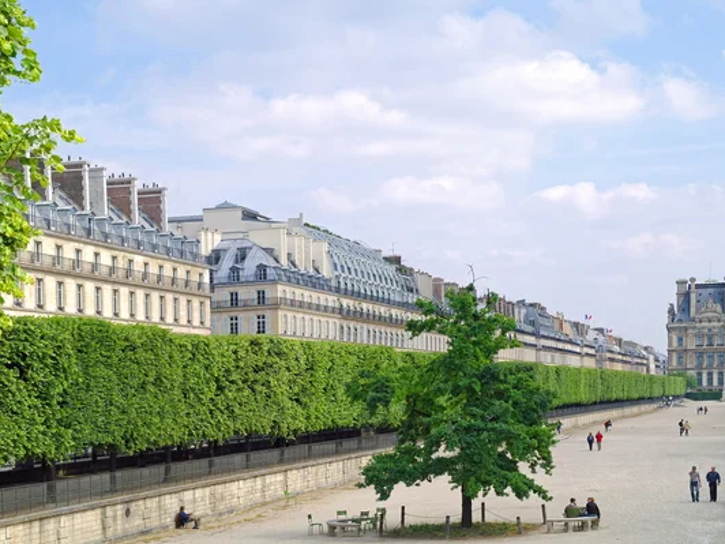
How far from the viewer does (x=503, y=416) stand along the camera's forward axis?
36.9m

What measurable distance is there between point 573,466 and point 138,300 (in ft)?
85.7

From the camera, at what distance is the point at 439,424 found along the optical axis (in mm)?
37565

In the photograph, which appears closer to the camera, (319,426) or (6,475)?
(6,475)

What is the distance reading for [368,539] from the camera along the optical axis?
1506 inches

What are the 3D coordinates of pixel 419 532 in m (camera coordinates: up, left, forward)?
(-7.69, -1.67, 38.81)

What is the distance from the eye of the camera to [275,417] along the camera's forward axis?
5278 cm

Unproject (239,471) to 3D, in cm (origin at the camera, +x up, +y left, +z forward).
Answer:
(-733, 454, 4840)

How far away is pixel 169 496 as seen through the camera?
41.8 m

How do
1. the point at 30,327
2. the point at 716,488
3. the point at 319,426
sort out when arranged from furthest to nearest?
1. the point at 319,426
2. the point at 716,488
3. the point at 30,327

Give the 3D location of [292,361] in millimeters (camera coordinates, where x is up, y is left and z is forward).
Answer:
(-3764, 2937, 54966)

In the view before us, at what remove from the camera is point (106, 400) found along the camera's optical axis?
132ft

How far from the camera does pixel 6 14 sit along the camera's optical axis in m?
18.4

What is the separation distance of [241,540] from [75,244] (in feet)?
109

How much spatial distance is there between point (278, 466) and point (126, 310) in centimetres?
2433

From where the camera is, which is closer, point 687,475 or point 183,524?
point 183,524

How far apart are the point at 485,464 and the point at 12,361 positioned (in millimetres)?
13349

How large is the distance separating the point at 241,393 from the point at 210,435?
3224mm

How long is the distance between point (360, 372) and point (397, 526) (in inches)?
201

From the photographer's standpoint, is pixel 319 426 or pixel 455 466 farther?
pixel 319 426

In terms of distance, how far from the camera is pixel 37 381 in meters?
36.8

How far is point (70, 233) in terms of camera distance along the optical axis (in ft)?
221

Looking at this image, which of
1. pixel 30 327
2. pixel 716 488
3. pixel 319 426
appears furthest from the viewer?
pixel 319 426
